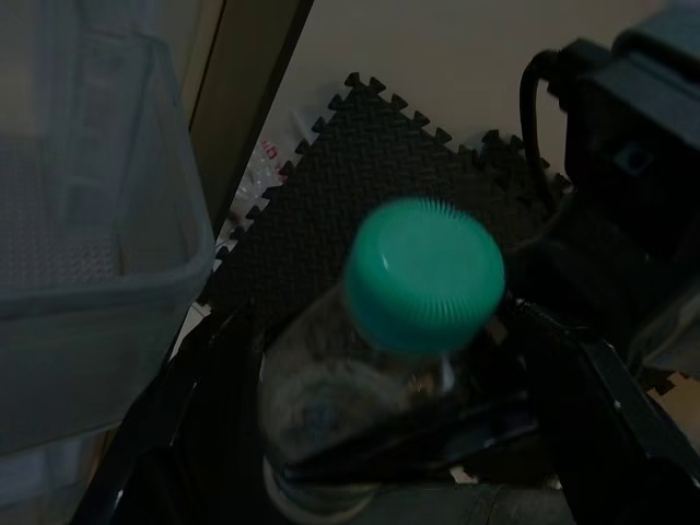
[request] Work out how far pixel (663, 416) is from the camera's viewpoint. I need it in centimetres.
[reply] 6.8 centimetres
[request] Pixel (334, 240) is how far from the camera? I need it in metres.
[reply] 0.829 metres
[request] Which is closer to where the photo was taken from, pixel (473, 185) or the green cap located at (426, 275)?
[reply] the green cap located at (426, 275)
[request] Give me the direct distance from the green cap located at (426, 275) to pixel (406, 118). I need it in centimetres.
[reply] 79.8 centimetres
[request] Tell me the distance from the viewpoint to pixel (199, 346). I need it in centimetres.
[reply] 8.0 centimetres
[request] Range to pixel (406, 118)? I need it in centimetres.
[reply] 82.7 centimetres
